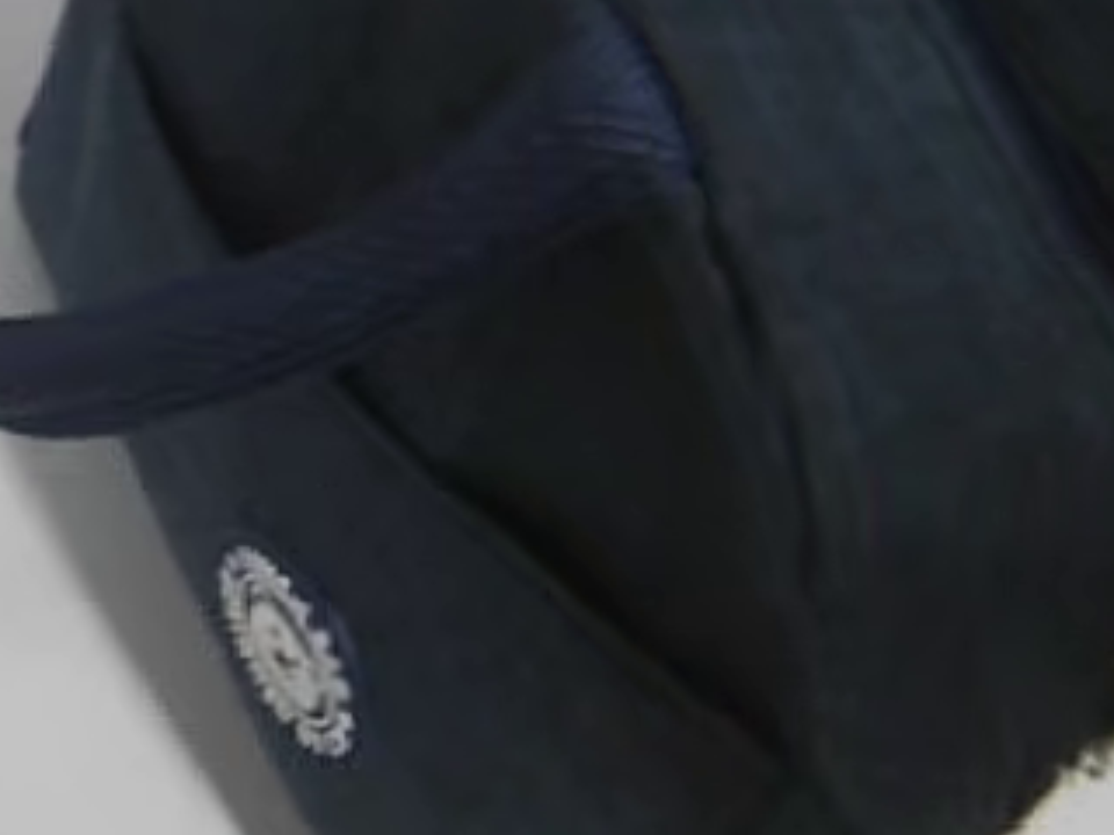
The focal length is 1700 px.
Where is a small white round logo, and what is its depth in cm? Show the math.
Pixel: (287, 655)
Edges: (234, 547), (339, 756)
Span in pixels = sqrt((339 - 234)^2 + (756 - 547)^2) = 234 px
Real span: about 3.5 cm
Distance from the camera = focal length * real span / span in pixels = 1700 * 3.5 / 234 = 25.4 cm
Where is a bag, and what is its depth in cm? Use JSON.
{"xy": [750, 220], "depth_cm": 17.9}
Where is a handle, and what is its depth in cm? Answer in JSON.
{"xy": [583, 144], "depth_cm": 18.2}
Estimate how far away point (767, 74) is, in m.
0.188
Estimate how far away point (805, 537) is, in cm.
17.4
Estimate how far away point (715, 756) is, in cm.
19.3
